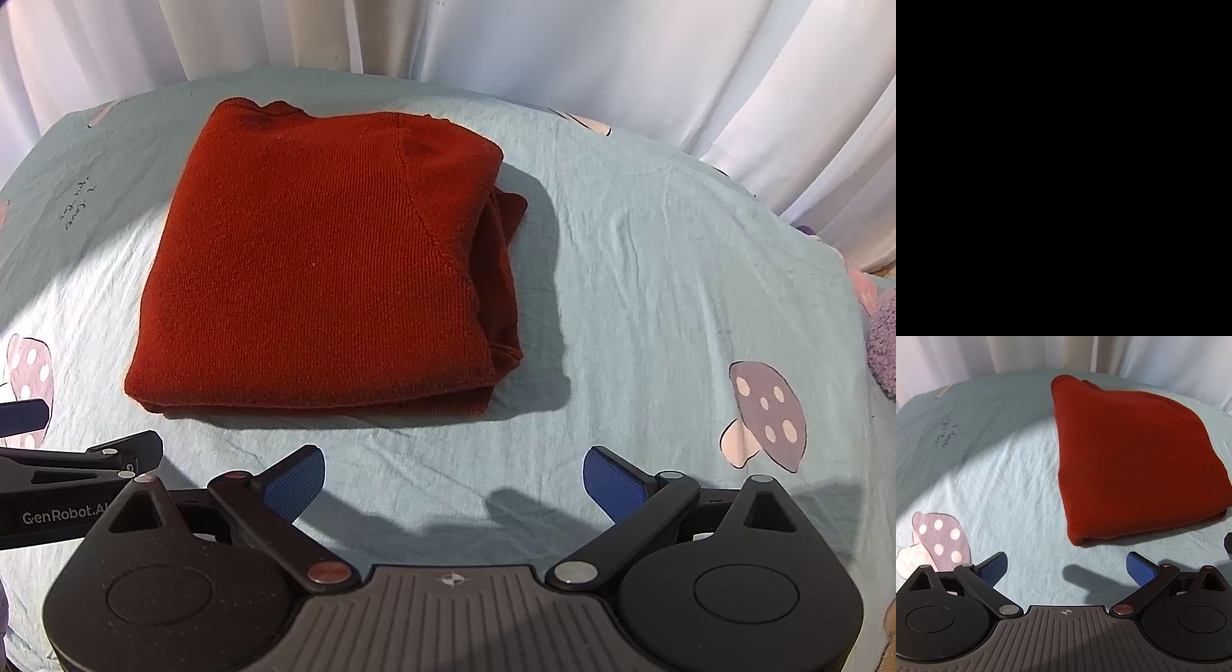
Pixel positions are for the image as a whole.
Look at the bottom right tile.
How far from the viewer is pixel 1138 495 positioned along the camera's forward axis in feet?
0.554

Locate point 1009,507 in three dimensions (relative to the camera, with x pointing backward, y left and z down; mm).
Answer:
(-218, 64, 4)

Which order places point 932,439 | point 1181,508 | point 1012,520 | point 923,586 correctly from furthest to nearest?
1. point 932,439
2. point 1012,520
3. point 1181,508
4. point 923,586

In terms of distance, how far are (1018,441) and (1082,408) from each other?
0.343 feet

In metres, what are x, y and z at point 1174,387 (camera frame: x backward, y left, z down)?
(-0.355, -0.275, -0.291)

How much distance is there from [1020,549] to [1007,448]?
0.472 feet

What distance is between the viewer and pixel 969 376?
367 mm

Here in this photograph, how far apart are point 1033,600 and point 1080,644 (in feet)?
0.472

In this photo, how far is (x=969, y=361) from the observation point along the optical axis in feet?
1.069

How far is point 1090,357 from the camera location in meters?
0.323

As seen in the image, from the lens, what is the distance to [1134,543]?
0.193m

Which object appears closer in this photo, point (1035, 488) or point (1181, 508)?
point (1181, 508)

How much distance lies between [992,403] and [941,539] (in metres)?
0.256

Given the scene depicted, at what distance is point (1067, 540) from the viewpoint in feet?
0.652

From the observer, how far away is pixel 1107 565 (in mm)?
185

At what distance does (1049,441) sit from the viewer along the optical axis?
25.9cm

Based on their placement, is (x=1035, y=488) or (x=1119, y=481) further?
(x=1035, y=488)
